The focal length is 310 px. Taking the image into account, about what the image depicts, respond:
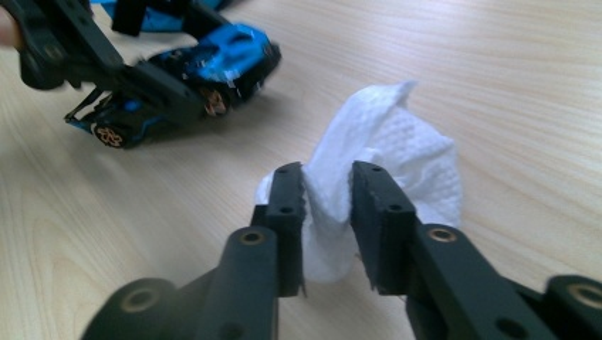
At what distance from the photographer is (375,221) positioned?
3.00 inches

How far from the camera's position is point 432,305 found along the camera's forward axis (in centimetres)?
6.3

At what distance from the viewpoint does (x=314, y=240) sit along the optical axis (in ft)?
0.338

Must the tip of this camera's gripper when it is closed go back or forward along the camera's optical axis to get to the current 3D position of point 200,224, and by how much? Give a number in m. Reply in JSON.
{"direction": "forward", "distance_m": 0.059}

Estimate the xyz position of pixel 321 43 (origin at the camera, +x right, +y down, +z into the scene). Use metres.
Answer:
(0.018, -0.106, 0.257)

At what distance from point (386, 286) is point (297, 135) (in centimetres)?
13.3

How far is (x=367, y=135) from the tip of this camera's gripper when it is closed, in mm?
29

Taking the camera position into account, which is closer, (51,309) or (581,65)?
(51,309)

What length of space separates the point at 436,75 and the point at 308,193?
152mm

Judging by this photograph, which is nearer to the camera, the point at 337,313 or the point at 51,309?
the point at 337,313

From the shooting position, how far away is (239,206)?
0.174m

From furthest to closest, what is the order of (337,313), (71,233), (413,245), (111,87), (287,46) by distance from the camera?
(287,46) → (71,233) → (111,87) → (337,313) → (413,245)

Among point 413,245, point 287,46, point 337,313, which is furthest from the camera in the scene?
point 287,46

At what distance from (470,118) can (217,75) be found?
14.6 centimetres

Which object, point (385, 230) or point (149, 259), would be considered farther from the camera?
point (149, 259)

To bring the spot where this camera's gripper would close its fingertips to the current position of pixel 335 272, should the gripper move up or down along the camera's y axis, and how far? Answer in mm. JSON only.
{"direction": "down", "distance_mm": 30}

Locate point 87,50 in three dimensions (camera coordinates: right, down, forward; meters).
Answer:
(-0.102, -0.058, 0.147)

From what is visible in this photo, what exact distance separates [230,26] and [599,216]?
22.0 cm

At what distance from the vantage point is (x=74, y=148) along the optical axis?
23.8cm

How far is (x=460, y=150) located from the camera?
16.6cm

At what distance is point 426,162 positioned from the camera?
0.125 metres

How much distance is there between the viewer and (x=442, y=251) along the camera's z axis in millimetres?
63

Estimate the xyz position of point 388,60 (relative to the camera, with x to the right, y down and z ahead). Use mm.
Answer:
(64, -80, 226)

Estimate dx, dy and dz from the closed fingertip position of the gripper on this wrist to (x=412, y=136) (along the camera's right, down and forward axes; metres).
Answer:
(0.037, -0.020, 0.014)

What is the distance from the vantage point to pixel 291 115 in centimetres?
21.0

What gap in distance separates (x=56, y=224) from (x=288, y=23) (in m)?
0.244
